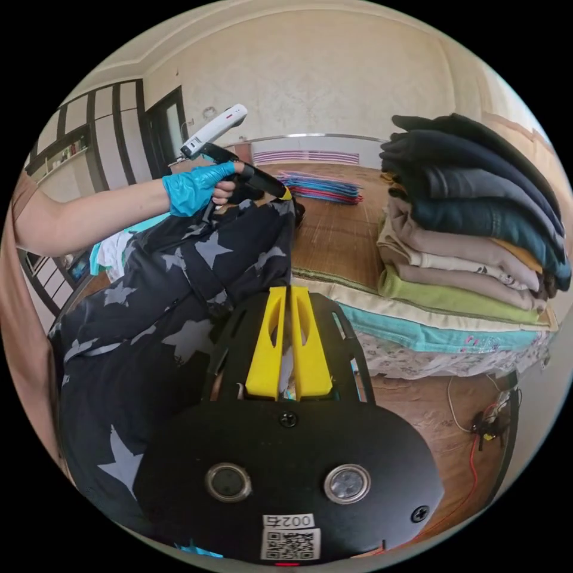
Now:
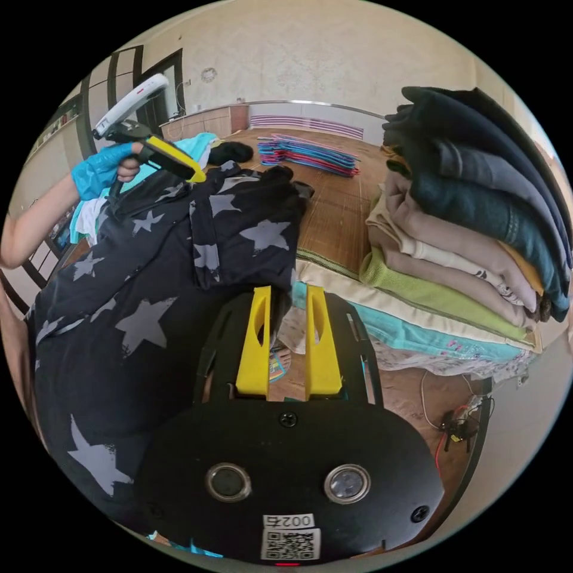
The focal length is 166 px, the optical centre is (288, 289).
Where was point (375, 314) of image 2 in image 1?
[396, 321]
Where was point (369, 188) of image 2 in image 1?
[374, 213]
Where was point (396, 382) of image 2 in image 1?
[423, 393]
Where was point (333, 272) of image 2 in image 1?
[355, 290]
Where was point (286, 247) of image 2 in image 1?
moved
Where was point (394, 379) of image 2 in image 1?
[421, 390]
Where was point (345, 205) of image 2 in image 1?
[356, 231]
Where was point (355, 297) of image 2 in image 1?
[377, 309]
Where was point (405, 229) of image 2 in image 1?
[411, 245]
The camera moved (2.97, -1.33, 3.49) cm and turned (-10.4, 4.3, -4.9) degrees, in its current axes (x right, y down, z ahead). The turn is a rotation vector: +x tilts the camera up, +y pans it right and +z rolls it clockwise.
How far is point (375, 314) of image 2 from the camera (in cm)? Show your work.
In image 1: (396, 321)
Lens distortion: too large to triangulate
Estimated depth ≈ 22.9 cm
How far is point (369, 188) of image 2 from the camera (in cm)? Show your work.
In image 1: (374, 213)
Lens distortion: too large to triangulate
Estimated depth ≈ 43.4 cm
